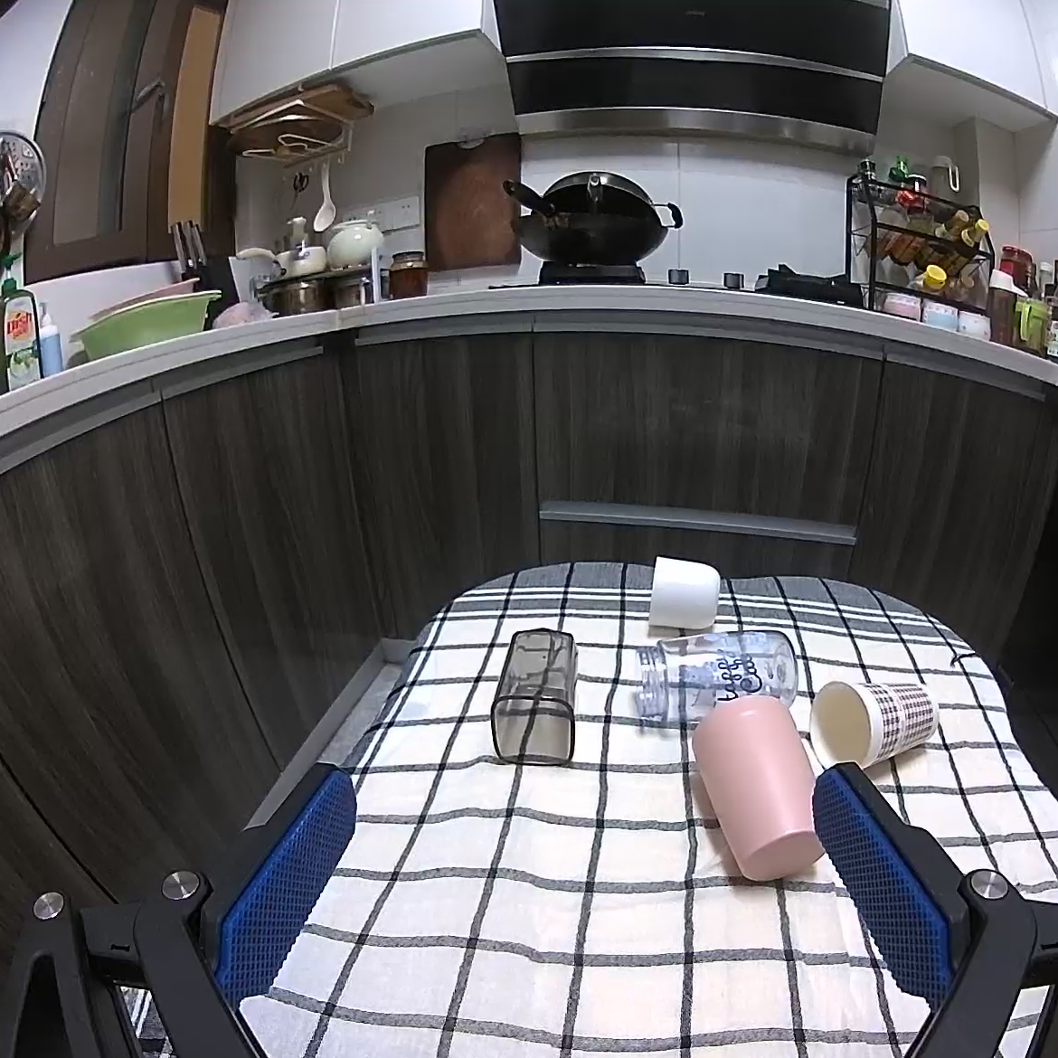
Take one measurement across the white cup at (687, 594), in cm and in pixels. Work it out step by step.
True span ≈ 6.5 cm
Edge pixels: (652, 591), (718, 598)
Apparent span = √((718 − 652)² + (598 − 591)²) = 66 px
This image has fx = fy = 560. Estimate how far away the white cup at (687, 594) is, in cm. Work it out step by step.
Distance = focal length × true span / apparent span = 560 × 6.5 / 66 = 55.2 cm
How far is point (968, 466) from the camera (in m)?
0.819
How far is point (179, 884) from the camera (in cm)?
6.1
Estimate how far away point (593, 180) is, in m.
0.776
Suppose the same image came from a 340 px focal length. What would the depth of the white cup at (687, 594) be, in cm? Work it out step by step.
Distance = focal length × true span / apparent span = 340 × 6.5 / 66 = 33.5 cm
